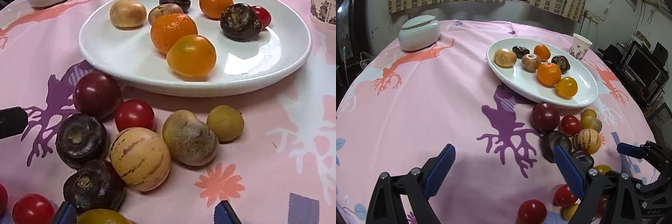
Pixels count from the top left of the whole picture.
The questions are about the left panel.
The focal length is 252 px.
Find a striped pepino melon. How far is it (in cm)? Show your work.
Position in the image: (140, 158)
Edge pixels: (121, 131), (161, 184)
Size in the image = √((161 - 121)² + (184 - 131)²) = 66 px
True size ≈ 4.0 cm
Depth = focal length · true size / size in the image = 252 · 4.0 / 66 = 15.3 cm
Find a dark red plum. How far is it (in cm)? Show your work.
Position in the image: (97, 95)
Edge pixels: (88, 114), (107, 75)
Size in the image = √((107 - 88)² + (114 - 75)²) = 43 px
True size ≈ 3.5 cm
Depth = focal length · true size / size in the image = 252 · 3.5 / 43 = 20.5 cm
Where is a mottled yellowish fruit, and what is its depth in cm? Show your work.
Position in the image: (190, 138)
Edge pixels: (164, 122), (212, 159)
Size in the image = √((212 - 164)² + (159 - 122)²) = 61 px
True size ≈ 3.9 cm
Depth = focal length · true size / size in the image = 252 · 3.9 / 61 = 16.1 cm
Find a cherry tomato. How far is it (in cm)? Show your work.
Position in the image: (135, 116)
Edge pixels: (114, 115), (154, 114)
Size in the image = √((154 - 114)² + (115 - 114)²) = 40 px
True size ≈ 3.0 cm
Depth = focal length · true size / size in the image = 252 · 3.0 / 40 = 18.9 cm
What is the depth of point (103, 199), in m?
0.147
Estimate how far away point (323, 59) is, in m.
0.219
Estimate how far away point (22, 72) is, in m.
0.286
